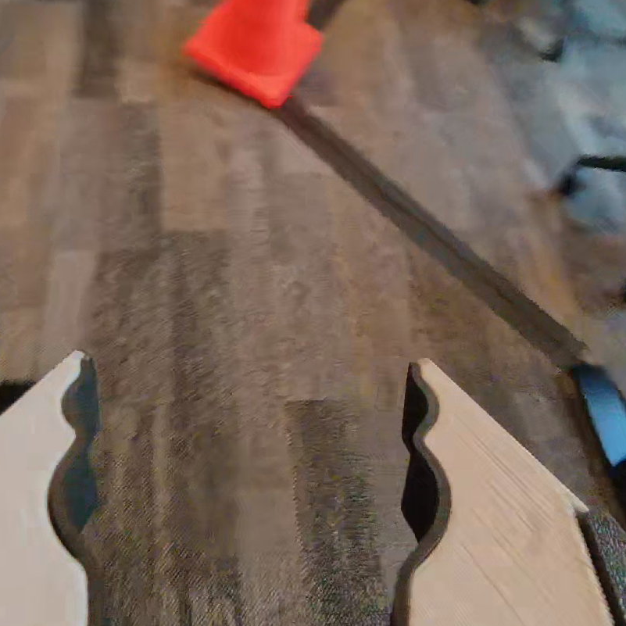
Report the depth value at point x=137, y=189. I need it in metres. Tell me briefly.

Depth: 1.65 metres.

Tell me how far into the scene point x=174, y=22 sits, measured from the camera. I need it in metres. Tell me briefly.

Depth: 2.18 metres.

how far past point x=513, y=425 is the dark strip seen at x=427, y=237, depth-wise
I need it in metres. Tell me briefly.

0.34 metres, approximately.

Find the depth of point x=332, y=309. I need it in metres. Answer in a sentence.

The camera is 1.49 metres from point x=332, y=309.

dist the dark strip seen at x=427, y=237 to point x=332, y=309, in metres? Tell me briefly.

0.36 metres

